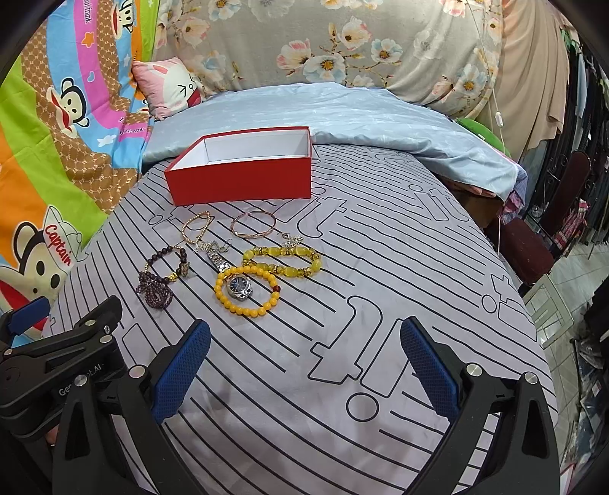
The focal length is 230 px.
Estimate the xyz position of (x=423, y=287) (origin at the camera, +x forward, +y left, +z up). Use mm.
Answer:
(234, -129, -34)

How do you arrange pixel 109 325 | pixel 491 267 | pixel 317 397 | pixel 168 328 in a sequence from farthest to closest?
pixel 491 267, pixel 168 328, pixel 317 397, pixel 109 325

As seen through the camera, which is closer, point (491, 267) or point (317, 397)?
point (317, 397)

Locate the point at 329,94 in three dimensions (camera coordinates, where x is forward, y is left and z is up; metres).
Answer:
(0.899, -0.109, 0.744)

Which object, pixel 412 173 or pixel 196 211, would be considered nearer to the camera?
pixel 196 211

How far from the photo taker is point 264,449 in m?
0.13

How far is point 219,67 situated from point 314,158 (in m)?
1.01

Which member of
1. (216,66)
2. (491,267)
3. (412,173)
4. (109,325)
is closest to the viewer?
(109,325)

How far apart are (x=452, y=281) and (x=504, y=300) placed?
0.08 metres

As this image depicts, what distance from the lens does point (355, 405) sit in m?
0.15

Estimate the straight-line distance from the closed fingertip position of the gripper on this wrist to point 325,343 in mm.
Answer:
78

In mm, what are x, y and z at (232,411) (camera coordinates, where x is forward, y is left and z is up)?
(150, 58, -122)

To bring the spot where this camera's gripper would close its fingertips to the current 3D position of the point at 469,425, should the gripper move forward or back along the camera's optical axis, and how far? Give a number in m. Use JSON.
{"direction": "back", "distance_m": 0.090}

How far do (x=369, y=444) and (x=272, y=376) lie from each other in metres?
0.10

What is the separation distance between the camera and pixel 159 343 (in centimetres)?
18.8

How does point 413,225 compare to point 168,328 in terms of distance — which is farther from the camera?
point 413,225

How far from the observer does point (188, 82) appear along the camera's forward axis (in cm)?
81.6

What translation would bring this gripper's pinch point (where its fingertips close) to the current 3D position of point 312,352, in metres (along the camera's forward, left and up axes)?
(0.059, -0.004, -0.045)

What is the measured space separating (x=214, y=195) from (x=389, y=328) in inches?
11.97

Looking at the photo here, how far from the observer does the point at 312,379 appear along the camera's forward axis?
172 millimetres

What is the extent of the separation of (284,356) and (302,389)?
3.4cm

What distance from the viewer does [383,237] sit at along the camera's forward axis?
0.29 meters

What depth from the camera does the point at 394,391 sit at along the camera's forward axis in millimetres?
161

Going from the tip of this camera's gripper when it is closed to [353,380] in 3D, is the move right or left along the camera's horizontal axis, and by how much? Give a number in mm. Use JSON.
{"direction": "right", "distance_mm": 37}

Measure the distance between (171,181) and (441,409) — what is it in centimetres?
39.7

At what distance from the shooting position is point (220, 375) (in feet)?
0.56

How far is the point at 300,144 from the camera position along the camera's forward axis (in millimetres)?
457
